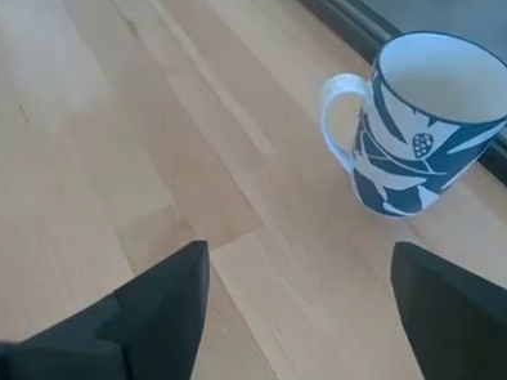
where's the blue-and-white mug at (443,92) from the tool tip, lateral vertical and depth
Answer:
Right: 0.115 meters; up: 0.024 meters; forward: 0.200 meters
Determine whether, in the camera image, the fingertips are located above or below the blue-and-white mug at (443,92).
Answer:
Below
